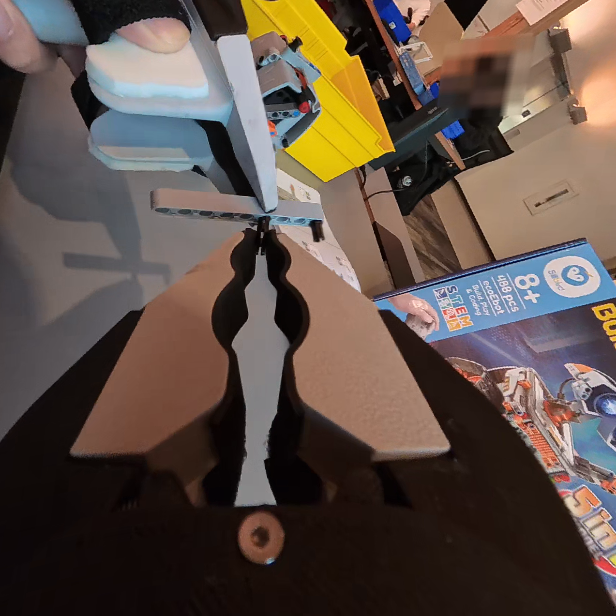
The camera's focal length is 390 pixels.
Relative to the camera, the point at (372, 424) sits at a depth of 7.3 centimeters.
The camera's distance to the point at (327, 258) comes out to 41.6 centimeters.
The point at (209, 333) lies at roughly 8.7 centimeters from the camera.
